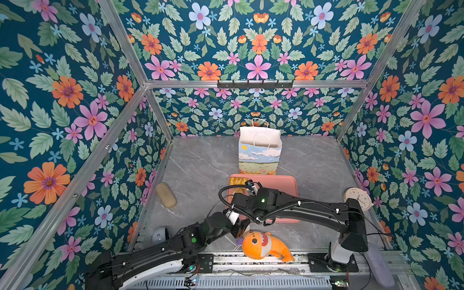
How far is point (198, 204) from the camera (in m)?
0.93
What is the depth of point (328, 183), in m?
1.01
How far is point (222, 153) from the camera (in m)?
1.15
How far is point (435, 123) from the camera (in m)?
0.63
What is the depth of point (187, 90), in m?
1.00
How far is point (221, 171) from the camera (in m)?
1.07
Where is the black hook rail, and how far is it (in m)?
(220, 85), 0.936 m
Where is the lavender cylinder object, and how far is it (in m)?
(382, 273), 0.703 m
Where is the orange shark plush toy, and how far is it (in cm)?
(256, 244), 71.8 cm
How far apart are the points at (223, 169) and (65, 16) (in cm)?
85.6
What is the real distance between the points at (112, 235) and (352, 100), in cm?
140.7
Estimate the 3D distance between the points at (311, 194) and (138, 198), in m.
0.93
